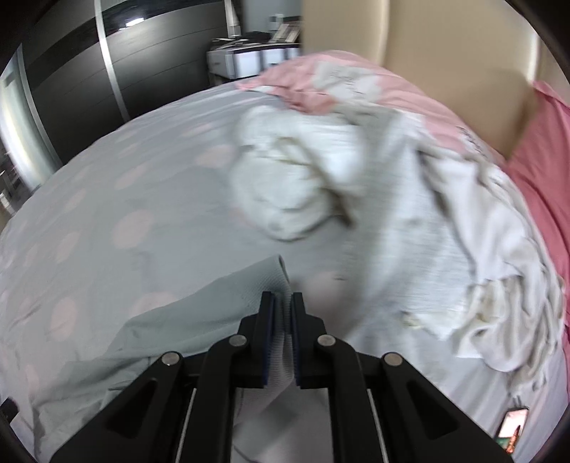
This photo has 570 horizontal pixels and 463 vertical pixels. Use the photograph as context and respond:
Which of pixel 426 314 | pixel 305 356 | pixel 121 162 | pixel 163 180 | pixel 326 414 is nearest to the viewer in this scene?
pixel 305 356

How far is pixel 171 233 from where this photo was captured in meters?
0.253

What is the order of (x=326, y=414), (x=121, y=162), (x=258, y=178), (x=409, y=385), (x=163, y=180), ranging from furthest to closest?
(x=121, y=162) > (x=163, y=180) > (x=258, y=178) > (x=326, y=414) > (x=409, y=385)

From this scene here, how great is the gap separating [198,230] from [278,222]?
10.1 centimetres

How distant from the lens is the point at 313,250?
232mm

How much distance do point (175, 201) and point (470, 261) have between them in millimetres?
359

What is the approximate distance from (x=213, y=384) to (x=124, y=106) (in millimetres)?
1756

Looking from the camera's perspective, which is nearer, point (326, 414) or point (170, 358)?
point (170, 358)

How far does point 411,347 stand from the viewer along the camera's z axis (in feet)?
0.520

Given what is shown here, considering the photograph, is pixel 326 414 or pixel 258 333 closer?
pixel 258 333

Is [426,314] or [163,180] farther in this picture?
[163,180]

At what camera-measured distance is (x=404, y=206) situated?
137mm

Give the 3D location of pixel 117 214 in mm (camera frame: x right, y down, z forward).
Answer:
(-267, -43, 280)

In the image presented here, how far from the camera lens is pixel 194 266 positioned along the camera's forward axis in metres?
0.225

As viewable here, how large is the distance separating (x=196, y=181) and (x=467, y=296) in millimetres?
383

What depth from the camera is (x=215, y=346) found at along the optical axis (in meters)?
0.069

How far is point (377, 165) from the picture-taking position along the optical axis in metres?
0.158

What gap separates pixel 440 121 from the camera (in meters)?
0.316

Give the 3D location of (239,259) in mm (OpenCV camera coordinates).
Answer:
(-46, 19, 229)

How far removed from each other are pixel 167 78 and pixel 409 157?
5.425 ft

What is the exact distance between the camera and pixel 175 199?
287mm

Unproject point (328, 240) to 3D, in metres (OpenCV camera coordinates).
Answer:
(0.050, -0.001, 0.239)

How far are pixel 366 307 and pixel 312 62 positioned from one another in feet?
2.072
